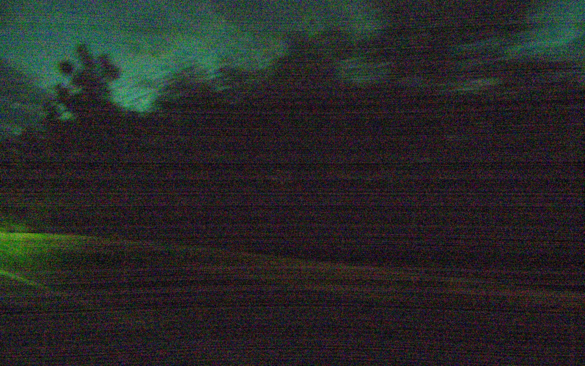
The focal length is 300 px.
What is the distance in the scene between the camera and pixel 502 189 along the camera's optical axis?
4.53 metres

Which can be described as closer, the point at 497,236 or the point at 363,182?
the point at 497,236

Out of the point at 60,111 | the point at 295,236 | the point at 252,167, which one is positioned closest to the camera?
the point at 295,236

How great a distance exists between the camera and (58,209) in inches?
542

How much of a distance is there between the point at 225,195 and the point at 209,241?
1.29m

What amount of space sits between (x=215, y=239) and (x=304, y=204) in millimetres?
2325

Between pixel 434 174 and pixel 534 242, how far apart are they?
164 centimetres

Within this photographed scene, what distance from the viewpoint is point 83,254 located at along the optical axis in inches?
234

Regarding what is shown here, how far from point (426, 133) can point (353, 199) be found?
1656 millimetres

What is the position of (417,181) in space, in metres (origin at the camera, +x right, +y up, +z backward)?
(2.54, 0.14, -6.06)

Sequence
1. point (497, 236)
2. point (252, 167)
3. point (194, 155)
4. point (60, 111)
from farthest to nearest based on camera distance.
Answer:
point (60, 111) → point (194, 155) → point (252, 167) → point (497, 236)

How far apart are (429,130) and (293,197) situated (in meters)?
2.96

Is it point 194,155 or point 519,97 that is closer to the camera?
point 519,97

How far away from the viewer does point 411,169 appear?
6.29m

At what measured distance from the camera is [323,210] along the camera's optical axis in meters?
5.45

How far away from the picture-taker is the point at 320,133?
490 cm

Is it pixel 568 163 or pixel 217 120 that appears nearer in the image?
pixel 568 163

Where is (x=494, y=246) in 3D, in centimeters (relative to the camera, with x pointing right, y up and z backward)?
(297, -82, -440)

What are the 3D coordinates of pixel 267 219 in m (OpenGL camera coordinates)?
(-0.56, -0.66, -6.63)

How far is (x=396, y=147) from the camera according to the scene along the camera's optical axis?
20.6 ft

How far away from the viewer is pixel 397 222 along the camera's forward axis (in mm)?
5178

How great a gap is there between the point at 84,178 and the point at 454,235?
15.4m

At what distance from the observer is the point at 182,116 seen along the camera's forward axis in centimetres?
674
